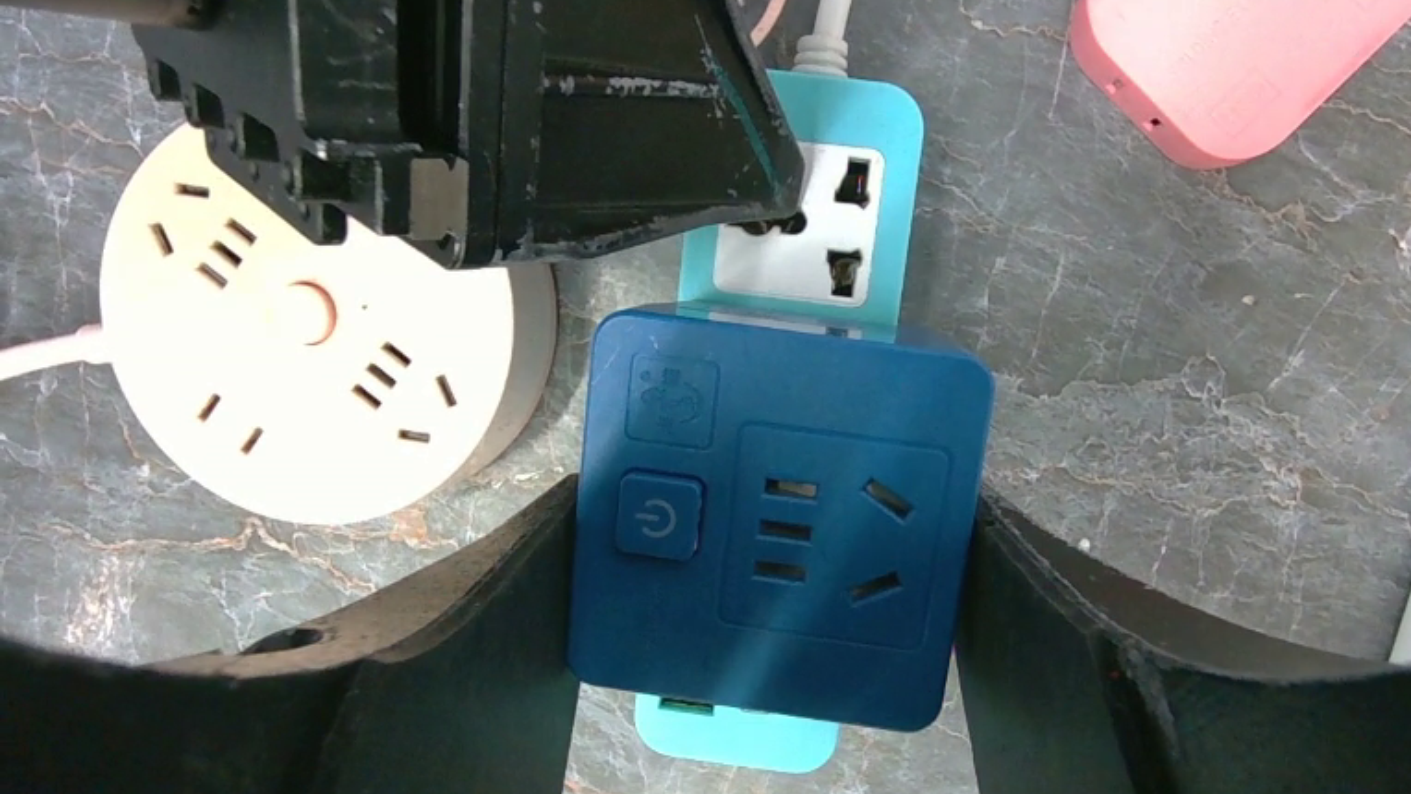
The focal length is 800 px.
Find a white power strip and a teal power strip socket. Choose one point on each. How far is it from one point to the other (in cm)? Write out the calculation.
White power strip: pixel (335, 368), depth ≈ 18.4 cm
Teal power strip socket: pixel (819, 268), depth ≈ 17.3 cm
Difference across the image ≈ 11.4 cm
Depth difference = 18.4 − 17.3 = 1.1 cm
Total distance = √(difference across the image² + depth difference²) = √(11.4² + 1.1²) = 11.5 cm
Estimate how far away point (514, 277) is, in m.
0.18
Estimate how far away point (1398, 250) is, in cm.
19.4
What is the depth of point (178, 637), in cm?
22.8
